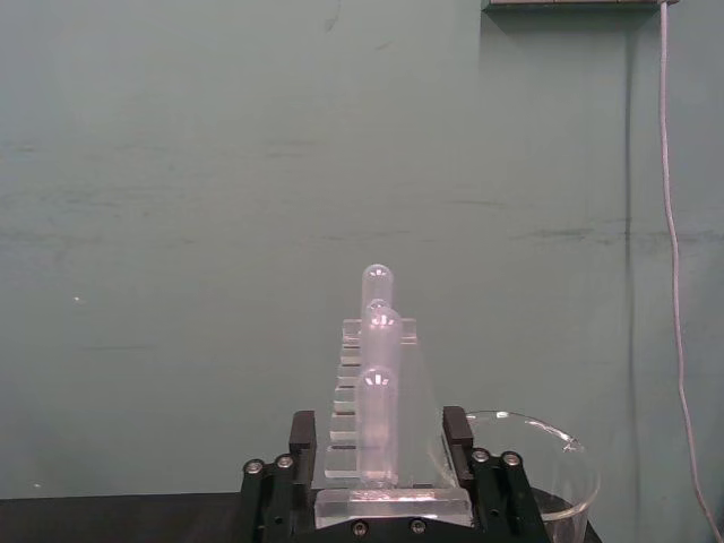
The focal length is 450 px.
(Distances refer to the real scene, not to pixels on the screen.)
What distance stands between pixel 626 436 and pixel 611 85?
0.625m

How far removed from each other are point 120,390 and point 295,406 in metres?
0.301

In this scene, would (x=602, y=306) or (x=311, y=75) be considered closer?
(x=311, y=75)

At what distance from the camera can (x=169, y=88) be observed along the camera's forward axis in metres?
0.624

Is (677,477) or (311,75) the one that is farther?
(677,477)

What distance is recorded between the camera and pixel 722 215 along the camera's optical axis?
26.97 inches

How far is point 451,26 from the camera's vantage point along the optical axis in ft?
2.009

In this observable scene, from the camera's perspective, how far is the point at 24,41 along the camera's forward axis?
1.980ft

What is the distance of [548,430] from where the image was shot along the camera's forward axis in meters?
0.279

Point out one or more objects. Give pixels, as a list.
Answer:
- pipette stand (379, 341)

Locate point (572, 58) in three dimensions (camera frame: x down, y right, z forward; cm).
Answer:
(-30.6, 30.3, 62.8)

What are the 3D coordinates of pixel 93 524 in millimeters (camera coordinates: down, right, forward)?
(202, -215, 355)

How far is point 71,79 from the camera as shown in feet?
2.028

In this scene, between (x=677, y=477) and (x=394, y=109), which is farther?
(x=677, y=477)

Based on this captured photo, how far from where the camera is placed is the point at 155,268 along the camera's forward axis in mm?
700

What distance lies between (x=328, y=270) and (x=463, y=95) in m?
0.328

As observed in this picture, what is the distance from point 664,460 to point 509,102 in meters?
0.737

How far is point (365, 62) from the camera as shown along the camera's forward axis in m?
0.621
